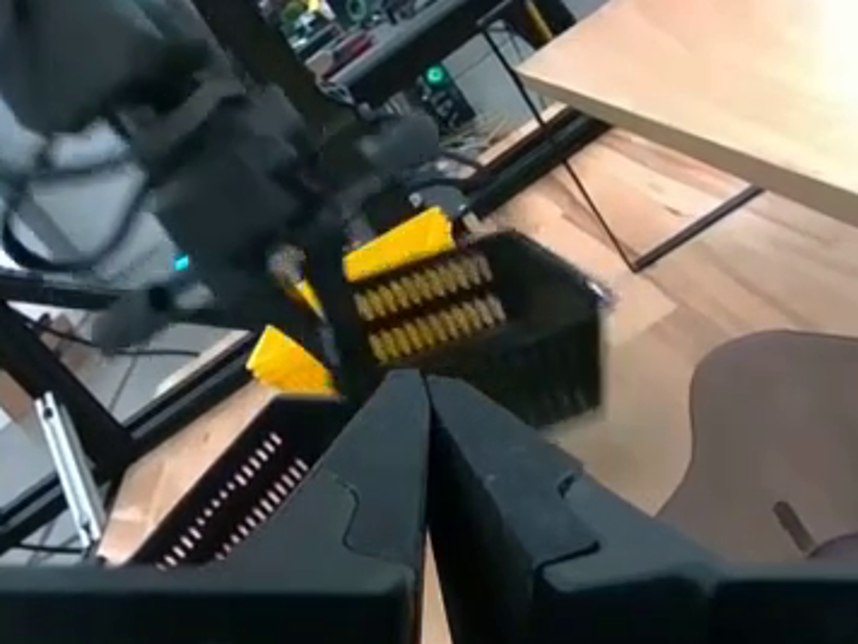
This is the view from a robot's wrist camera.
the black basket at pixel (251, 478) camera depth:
48.6 cm
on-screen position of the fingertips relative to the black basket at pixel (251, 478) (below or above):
Above
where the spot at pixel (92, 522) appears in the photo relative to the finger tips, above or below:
Below
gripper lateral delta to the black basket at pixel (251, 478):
7.6 cm to the left
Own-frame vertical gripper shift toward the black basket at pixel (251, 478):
Down
